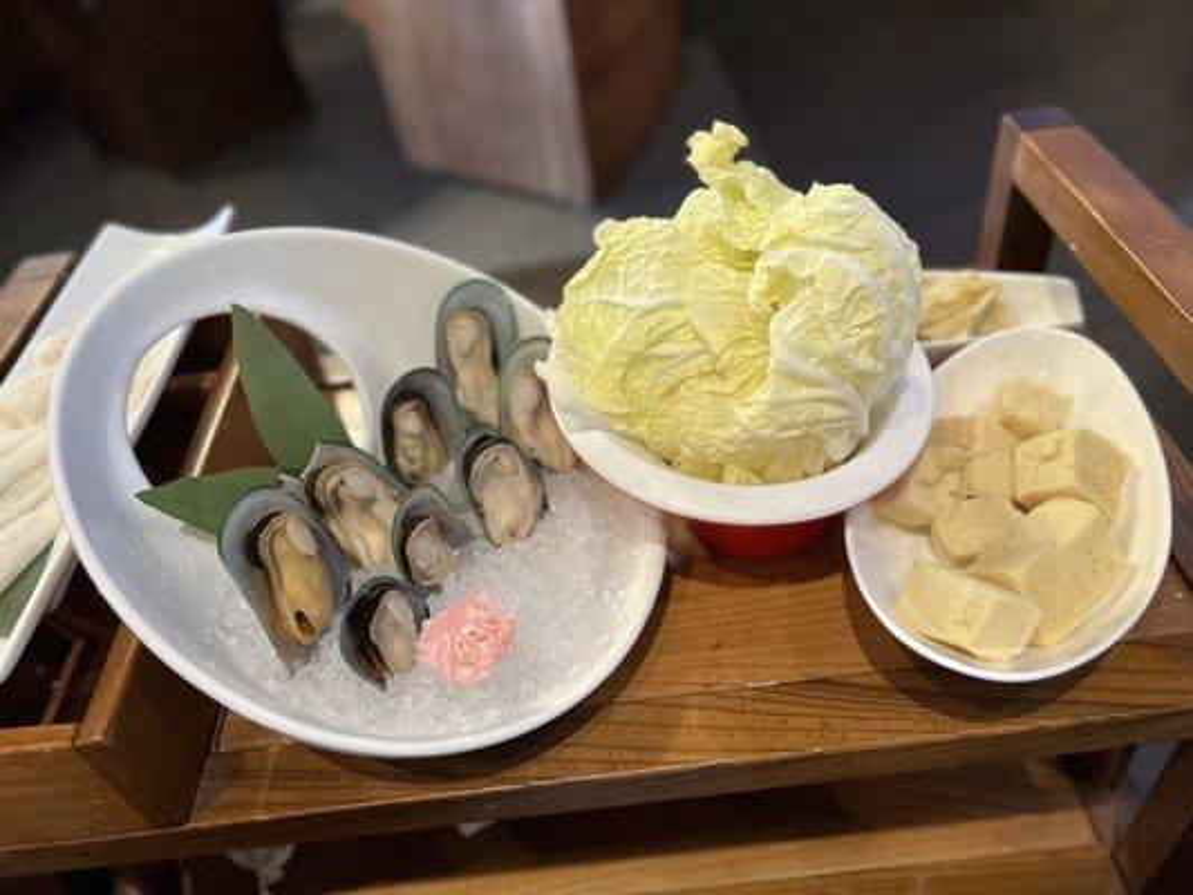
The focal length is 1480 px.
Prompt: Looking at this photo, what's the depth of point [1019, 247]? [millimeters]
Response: 871 mm

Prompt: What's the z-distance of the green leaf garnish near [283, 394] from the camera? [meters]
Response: 0.70 m

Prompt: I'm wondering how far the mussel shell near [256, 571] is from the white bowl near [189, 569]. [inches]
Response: 2 in

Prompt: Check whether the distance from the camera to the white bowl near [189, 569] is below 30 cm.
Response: no

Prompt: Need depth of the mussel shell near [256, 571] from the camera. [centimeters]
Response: 65 cm

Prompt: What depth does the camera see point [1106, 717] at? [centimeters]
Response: 63 cm

